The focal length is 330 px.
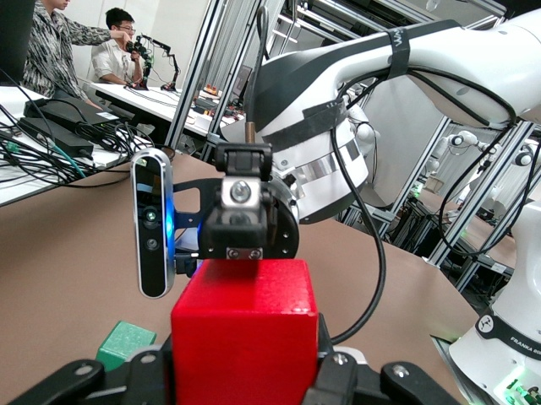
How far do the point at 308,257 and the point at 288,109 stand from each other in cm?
62.3

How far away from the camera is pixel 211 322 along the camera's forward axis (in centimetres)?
10.9

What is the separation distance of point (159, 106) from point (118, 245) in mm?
1778

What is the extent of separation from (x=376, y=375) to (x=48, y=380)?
0.11 meters

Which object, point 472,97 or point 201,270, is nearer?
point 201,270

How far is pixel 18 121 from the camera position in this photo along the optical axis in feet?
2.93

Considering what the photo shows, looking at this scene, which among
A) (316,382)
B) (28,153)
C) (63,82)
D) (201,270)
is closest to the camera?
(316,382)

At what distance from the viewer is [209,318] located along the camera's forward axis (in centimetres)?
10.9

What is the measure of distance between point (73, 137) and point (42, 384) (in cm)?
103.3

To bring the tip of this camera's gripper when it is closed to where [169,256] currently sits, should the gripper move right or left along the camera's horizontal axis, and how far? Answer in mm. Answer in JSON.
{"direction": "left", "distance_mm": 66}

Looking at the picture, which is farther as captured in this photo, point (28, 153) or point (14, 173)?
point (28, 153)

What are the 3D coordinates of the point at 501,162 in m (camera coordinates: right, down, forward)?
(1.009, -0.194, 1.433)

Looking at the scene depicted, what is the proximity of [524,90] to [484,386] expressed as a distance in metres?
0.59

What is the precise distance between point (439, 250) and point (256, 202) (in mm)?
1539

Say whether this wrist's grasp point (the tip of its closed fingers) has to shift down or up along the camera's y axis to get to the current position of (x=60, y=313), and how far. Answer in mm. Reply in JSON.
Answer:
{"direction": "down", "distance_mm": 82}

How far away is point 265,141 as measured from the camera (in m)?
0.37

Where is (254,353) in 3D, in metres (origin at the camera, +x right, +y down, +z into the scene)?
(-0.006, 0.049, 0.109)

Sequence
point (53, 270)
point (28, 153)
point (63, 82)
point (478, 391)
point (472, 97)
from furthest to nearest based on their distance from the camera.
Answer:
point (63, 82) > point (28, 153) > point (478, 391) > point (53, 270) > point (472, 97)

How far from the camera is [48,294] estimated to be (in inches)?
17.88

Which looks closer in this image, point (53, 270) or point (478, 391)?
point (53, 270)

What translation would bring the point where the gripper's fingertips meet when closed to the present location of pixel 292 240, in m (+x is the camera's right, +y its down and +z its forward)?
(0.026, -0.034, 0.102)

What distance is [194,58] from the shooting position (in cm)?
124.3

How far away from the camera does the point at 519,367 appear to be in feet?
2.12

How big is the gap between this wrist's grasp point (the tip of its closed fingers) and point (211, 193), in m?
0.16

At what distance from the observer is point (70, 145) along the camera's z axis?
0.90 metres

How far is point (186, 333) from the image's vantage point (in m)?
0.11

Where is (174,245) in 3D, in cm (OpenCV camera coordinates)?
(-7.6, 3.0, 25.2)
